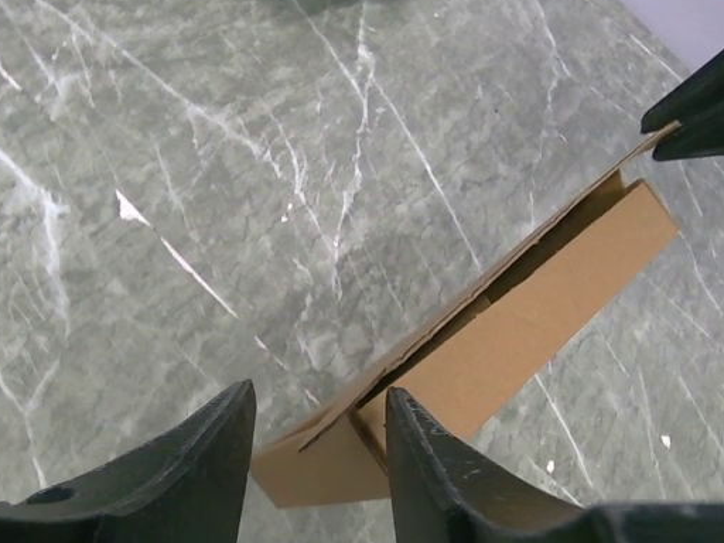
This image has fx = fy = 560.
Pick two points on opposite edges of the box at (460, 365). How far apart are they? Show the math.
Physical size ≈ 22.7 cm
Edges: (286, 507), (660, 205)
Size in the image = √((660 - 286)² + (507 - 205)²) = 481 px
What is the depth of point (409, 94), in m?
0.43
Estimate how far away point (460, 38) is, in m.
0.48
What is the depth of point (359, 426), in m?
0.18
